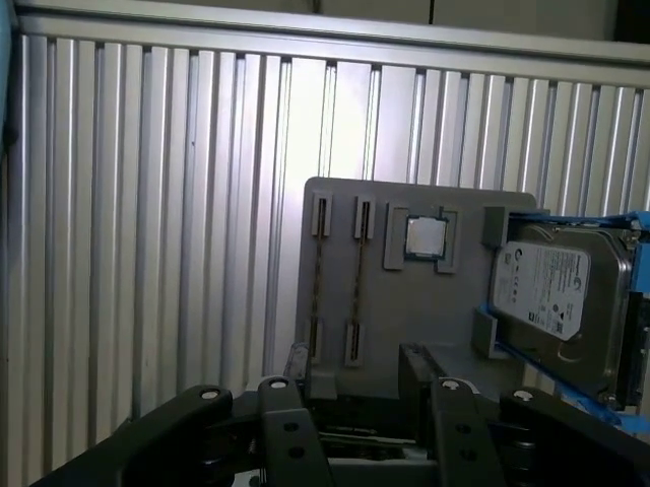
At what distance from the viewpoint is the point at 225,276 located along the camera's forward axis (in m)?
0.357

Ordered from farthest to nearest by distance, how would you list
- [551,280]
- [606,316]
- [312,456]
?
[551,280] → [606,316] → [312,456]

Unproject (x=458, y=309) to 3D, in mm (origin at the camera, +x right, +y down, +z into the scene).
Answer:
(119, 55, 358)

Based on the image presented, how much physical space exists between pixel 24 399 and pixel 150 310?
143mm

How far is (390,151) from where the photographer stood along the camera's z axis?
1.150 feet

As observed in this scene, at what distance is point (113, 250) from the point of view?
35.2cm

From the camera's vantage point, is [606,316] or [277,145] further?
[277,145]

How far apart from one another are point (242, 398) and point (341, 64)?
30.4 centimetres

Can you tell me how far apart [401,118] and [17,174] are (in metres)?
0.336

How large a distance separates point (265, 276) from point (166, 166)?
0.422ft

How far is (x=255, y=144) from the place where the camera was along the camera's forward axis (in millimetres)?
347

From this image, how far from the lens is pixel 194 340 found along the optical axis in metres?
0.362

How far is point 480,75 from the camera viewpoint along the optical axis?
1.138 ft

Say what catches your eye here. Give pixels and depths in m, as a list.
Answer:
- ram [317, 283]: 0.349 m
- ribbed aluminium table [153, 203]: 0.349 m
- grey moulded holder [406, 316]: 0.357 m
- small square silver processor chip [426, 236]: 0.340 m

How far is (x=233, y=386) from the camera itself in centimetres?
36.5

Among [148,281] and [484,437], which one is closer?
[484,437]

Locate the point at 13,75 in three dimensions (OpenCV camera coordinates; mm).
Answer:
(-262, -145, 333)

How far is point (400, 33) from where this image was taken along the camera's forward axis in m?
0.340
